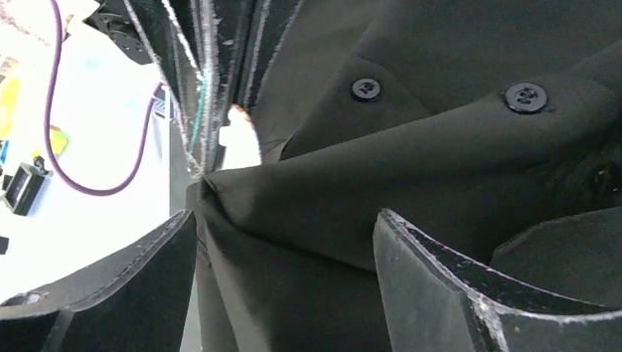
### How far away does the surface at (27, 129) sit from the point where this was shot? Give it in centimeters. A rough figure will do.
roughly 75 cm

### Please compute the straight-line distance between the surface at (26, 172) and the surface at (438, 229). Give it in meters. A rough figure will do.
roughly 0.70 m

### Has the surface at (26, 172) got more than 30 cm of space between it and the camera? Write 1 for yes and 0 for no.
1

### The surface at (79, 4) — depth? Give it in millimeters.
roughly 354 mm

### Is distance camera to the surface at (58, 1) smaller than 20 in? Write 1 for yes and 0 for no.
1

